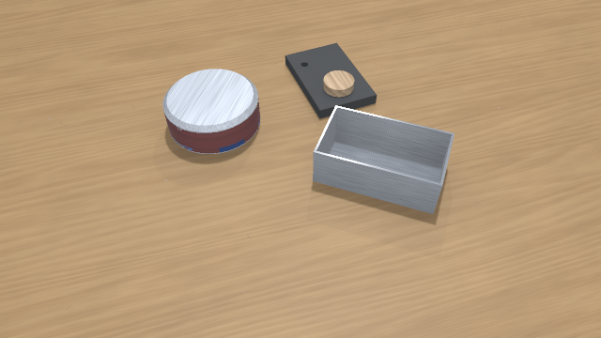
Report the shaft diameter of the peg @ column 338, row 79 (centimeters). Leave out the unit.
3

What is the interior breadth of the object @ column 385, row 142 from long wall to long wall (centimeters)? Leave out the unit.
6

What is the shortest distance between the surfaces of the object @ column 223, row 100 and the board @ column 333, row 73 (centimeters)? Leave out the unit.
5

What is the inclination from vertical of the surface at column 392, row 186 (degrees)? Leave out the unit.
0

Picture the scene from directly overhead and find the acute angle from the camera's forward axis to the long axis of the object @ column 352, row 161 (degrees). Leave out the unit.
69

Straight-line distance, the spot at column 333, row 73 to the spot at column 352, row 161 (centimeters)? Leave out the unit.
13

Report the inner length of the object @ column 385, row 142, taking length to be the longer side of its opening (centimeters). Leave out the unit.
10

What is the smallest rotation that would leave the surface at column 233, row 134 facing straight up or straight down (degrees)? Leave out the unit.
90

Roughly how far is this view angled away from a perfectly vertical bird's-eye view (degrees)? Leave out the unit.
41

